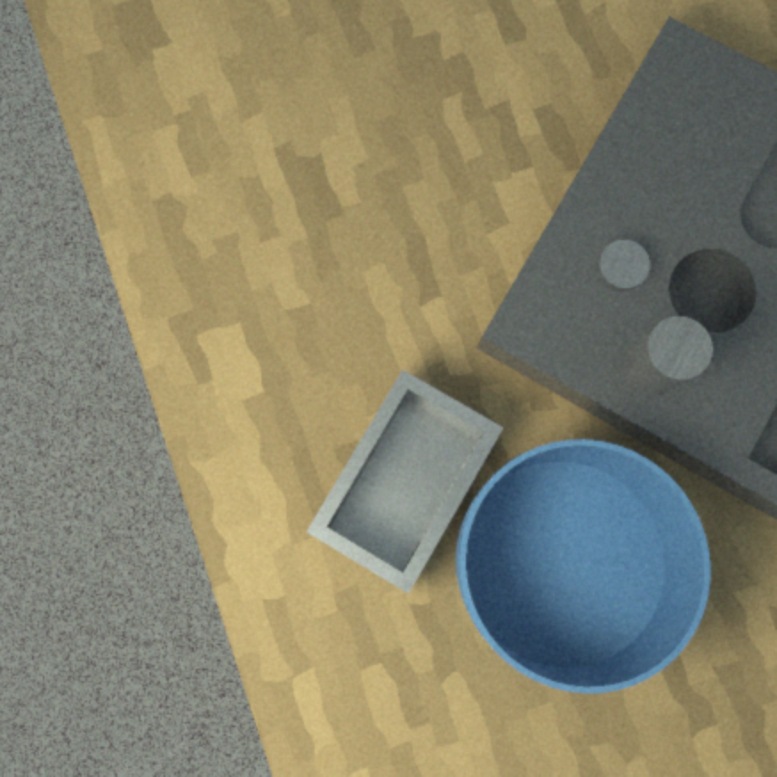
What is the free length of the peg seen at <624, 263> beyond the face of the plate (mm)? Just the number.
8

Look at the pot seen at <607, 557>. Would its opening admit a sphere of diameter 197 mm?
Nope

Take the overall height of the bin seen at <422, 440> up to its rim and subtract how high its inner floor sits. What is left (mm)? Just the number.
34

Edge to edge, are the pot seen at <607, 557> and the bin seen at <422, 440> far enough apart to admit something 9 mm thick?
Nope

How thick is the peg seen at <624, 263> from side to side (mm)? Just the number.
25

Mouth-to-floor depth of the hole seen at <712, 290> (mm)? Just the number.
27

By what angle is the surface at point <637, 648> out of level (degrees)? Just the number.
86

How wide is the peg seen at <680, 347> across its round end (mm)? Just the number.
29

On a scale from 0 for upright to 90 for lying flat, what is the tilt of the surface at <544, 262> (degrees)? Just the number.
90

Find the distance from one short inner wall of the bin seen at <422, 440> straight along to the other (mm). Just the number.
77

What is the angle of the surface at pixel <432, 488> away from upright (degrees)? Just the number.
90

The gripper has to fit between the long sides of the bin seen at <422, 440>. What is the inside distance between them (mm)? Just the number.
42

